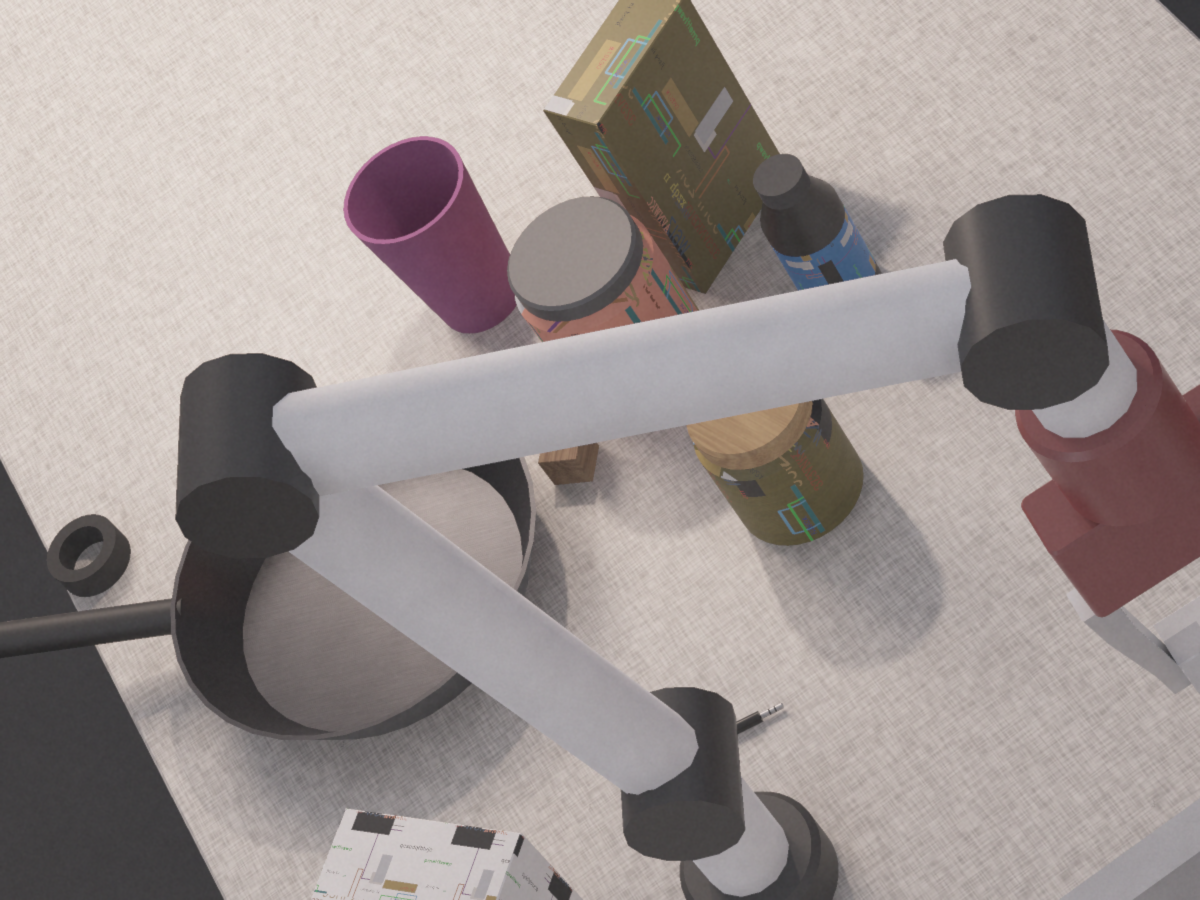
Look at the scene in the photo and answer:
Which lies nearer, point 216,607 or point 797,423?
point 797,423

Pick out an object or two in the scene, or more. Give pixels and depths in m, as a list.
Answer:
- box (666, 133): 1.876 m
- jar (782, 470): 1.758 m

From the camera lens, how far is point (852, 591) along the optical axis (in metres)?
1.788

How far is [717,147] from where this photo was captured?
1.918 meters

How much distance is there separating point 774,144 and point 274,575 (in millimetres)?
403

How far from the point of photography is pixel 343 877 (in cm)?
171.4

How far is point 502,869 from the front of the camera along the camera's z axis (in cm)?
167.6

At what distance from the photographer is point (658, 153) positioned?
187.5cm

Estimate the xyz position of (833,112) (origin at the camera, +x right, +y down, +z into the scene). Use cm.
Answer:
(14.5, -20.9, 199.1)

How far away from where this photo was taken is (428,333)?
79.78 inches

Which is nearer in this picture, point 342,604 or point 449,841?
point 449,841

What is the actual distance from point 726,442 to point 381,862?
0.966 feet

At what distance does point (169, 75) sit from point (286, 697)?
0.558 meters

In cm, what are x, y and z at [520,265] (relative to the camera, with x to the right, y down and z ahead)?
(-4.6, -10.7, 185.7)

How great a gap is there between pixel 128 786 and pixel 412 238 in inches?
47.34

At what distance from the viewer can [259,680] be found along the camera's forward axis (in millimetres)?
1921

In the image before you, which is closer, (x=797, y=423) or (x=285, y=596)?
(x=797, y=423)

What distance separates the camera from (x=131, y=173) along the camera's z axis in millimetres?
2223
